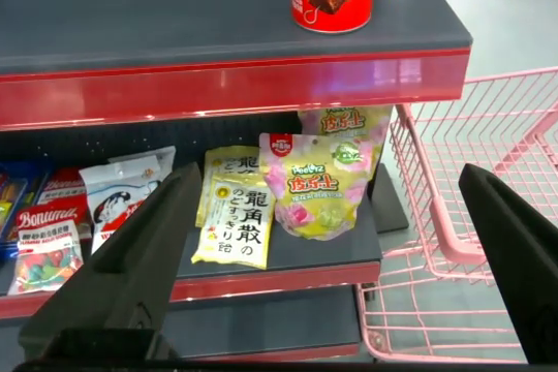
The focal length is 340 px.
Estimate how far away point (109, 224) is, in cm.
59.8
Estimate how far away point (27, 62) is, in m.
0.246
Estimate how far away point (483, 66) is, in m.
1.760
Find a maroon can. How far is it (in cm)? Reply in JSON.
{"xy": [326, 16], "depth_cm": 25.7}
